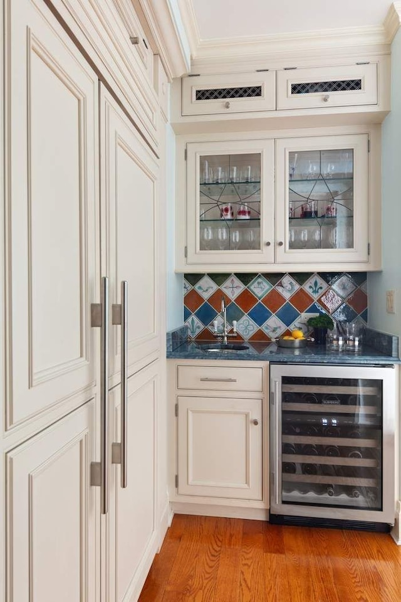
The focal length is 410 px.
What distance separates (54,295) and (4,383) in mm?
254

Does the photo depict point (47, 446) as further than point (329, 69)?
No

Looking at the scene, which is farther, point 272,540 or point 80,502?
point 272,540

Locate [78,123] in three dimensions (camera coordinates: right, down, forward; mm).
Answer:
(-322, -465, 1068)

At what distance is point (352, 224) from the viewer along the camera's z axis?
2.42 m

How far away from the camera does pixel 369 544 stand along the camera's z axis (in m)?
2.00

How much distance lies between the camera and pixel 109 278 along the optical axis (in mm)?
1213

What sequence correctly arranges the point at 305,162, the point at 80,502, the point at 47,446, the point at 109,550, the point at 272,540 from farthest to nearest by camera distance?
the point at 305,162 > the point at 272,540 > the point at 109,550 > the point at 80,502 > the point at 47,446

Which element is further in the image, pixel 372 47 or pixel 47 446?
pixel 372 47

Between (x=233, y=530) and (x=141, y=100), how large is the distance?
2084mm

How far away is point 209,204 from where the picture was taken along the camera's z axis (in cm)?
255

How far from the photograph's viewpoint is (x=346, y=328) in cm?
254

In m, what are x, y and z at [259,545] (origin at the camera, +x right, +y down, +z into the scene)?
(0.29, 1.19, 1.98)

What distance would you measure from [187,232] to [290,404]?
118 cm

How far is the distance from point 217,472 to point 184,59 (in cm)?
219

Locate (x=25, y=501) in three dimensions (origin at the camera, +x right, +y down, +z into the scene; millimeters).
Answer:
(-348, 399, 809)

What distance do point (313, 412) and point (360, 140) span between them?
1593 mm

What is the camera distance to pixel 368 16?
2.07 metres

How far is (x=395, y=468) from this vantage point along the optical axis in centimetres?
206

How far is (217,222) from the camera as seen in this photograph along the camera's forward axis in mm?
2547

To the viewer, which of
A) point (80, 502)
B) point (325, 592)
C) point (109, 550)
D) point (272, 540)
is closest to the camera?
point (80, 502)

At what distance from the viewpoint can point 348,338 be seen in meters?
2.47

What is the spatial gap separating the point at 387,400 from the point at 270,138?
1.63 metres
